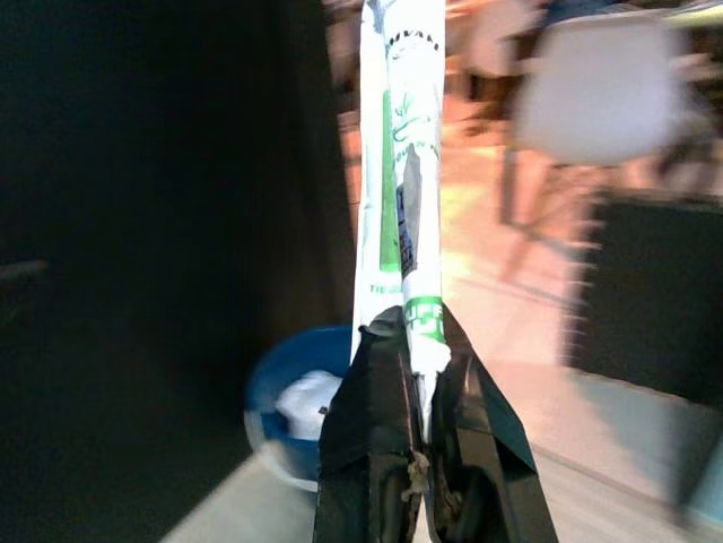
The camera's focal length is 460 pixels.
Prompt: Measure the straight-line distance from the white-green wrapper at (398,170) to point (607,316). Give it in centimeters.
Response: 99.9 cm

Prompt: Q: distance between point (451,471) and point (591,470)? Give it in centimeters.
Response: 101.3 cm

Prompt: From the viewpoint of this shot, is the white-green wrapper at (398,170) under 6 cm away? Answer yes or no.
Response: no

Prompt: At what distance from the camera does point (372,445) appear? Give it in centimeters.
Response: 6.5 cm

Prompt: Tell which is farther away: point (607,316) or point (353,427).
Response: point (607,316)

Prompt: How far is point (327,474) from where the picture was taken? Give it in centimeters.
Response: 6.8 cm

